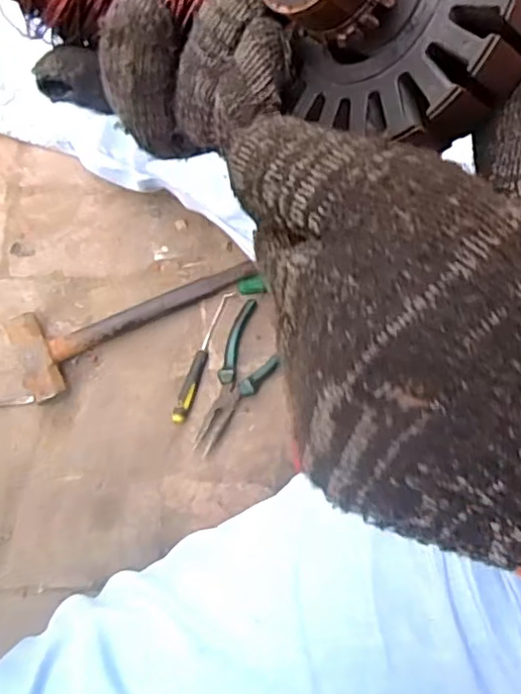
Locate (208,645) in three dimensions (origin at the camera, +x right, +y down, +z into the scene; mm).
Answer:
(-31, 183, 393)

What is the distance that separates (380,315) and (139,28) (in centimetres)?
11.0

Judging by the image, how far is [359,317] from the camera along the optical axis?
0.423ft

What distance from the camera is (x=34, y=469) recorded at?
71.5cm

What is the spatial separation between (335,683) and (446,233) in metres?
0.321

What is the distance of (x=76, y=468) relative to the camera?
0.714 meters

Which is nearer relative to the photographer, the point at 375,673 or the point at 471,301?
the point at 471,301

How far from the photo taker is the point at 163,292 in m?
0.759

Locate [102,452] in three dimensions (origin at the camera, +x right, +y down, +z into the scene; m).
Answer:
(-0.176, 0.118, 0.720)

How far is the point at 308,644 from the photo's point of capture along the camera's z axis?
1.234 feet

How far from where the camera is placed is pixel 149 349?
75.7cm

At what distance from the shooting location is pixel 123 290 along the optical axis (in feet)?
2.526

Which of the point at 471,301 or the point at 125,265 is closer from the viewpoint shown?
the point at 471,301

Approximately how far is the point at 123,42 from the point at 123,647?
36.5cm

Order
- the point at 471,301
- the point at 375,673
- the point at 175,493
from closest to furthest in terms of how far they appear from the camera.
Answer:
the point at 471,301
the point at 375,673
the point at 175,493

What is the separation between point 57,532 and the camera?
0.701m

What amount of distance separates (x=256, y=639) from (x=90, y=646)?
114 mm

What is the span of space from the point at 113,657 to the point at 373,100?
382mm

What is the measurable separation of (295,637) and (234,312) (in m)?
0.442

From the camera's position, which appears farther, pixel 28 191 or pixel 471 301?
pixel 28 191

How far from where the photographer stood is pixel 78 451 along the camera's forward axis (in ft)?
2.363

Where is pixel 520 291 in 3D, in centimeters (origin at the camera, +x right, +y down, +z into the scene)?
(5.2, -1.1, 12.4)

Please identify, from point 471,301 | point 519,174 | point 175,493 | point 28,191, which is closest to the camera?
point 471,301
